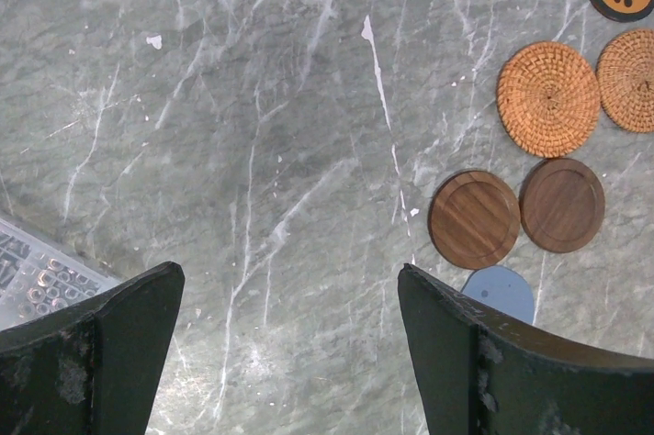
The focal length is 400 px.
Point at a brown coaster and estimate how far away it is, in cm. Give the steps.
Position in the image: (474, 211)
Endpoints: (474, 171), (474, 269)
Size in the image = 269 - 171 = 98 px
Real size: about 8.9 cm
Depth = focal length * real size / size in the image = 400 * 8.9 / 98 = 36.3 cm
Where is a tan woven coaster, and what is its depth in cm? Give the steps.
Position in the image: (546, 84)
Endpoints: (548, 42), (548, 157)
Size in the image = 157 - 42 = 115 px
Real size: about 10.7 cm
Depth = focal length * real size / size in the image = 400 * 10.7 / 115 = 37.2 cm
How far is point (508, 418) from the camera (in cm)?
7.2
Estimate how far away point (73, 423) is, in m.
0.078
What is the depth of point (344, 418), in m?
0.351
